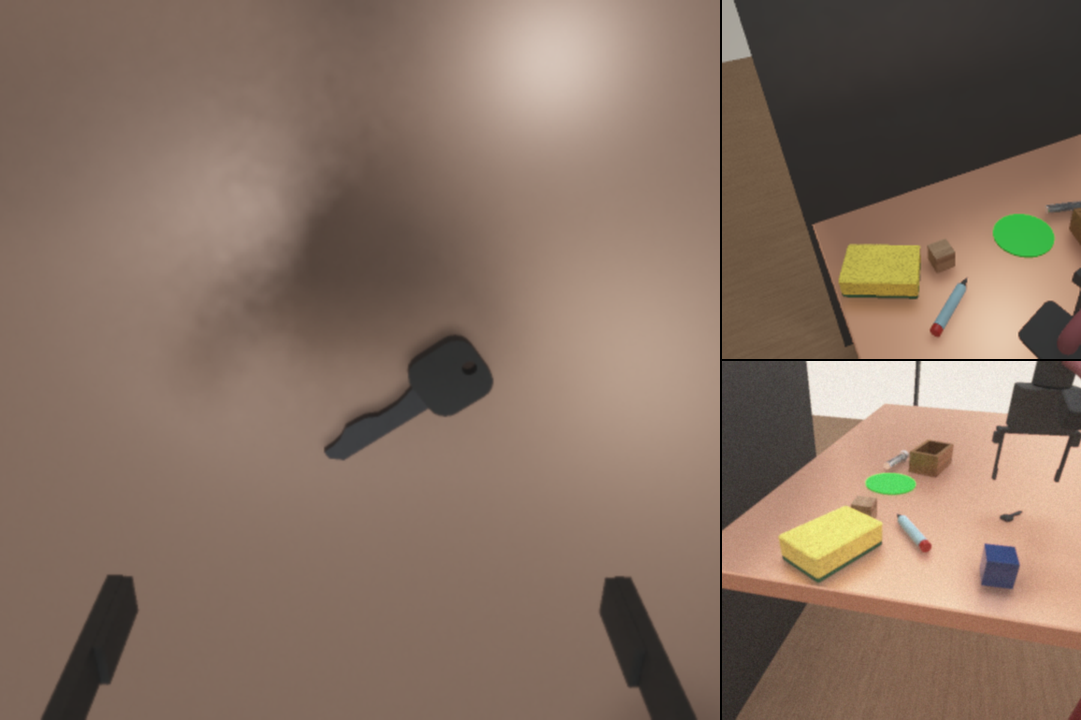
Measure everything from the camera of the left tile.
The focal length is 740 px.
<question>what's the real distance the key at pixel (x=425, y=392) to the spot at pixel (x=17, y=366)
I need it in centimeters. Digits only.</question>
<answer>10.9</answer>
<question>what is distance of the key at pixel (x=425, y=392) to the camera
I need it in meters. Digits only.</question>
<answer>0.196</answer>
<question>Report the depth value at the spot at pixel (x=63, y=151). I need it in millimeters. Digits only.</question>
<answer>173</answer>
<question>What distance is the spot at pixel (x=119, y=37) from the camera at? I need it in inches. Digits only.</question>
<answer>6.4</answer>
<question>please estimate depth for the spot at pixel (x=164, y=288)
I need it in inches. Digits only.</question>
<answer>7.4</answer>
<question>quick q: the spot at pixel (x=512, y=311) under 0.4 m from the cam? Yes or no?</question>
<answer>Yes</answer>
